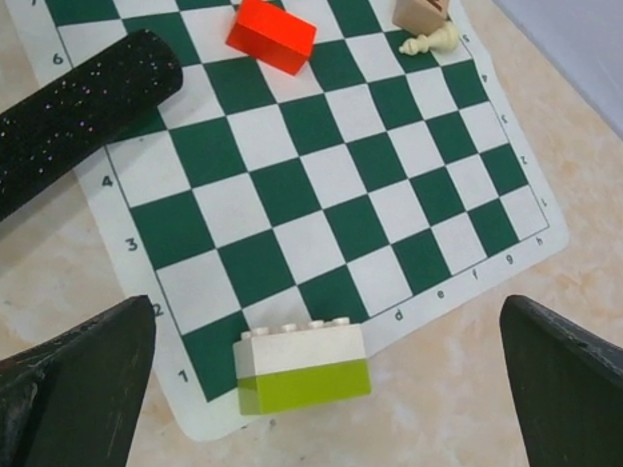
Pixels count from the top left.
For this image, determine the depth of the spot at (310,426). -> 32.7 cm.
which one closer to camera, the spot at (526,402) or the spot at (143,439)? -> The spot at (526,402).
Quick one: the spot at (16,287) nearer the lens than the spot at (342,162)? Answer yes or no. -> Yes.
